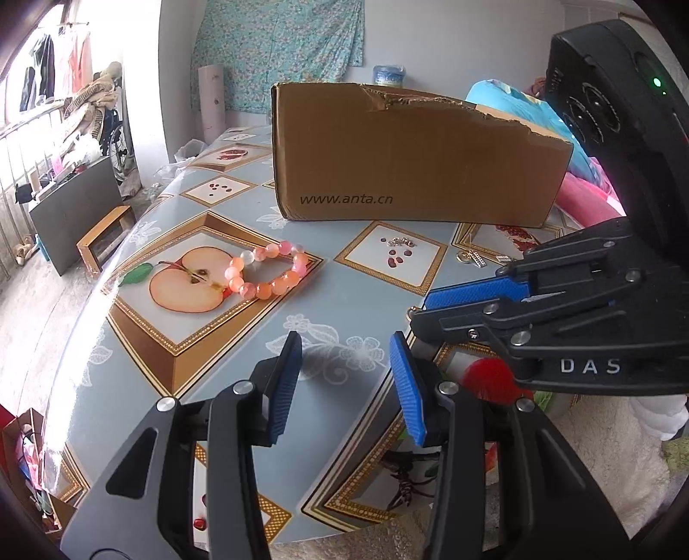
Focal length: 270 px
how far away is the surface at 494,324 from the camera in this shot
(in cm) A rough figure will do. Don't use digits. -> eight centimetres
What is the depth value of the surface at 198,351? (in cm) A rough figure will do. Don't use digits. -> twelve centimetres
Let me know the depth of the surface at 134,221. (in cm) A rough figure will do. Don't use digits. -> ninety-one centimetres
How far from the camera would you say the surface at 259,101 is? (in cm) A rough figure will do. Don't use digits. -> one hundred sixty-nine centimetres
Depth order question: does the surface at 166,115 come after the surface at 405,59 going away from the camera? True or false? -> false
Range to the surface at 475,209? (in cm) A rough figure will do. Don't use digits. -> twenty-three centimetres
